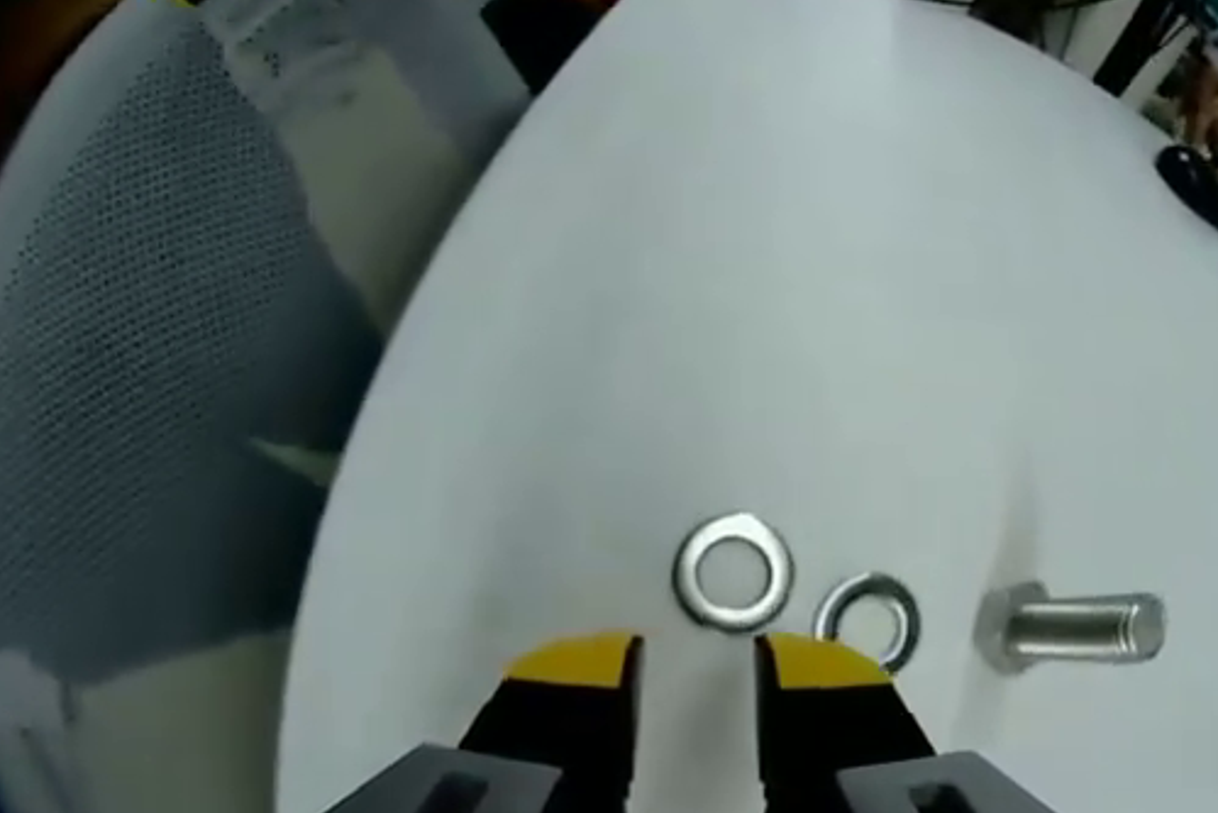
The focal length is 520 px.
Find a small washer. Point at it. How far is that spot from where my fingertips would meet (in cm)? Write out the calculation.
Where the fingertips would meet: pixel (697, 645), depth ≈ 12.5 cm
Small washer: pixel (738, 526), depth ≈ 15.0 cm
Forward = object depth - fingertip depth = 15.0 - 12.5 = 2.5 cm
Right of the fingertips ≈ 1.3 cm
Down from the fingertips ≈ -2.7 cm
Straight-line distance = √(forward² + right² + down²) = √(2.5² + 1.3² + (-2.7)²) = 3.9 cm
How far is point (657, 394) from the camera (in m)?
0.164
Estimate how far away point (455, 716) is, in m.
0.128
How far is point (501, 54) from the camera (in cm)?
19.3
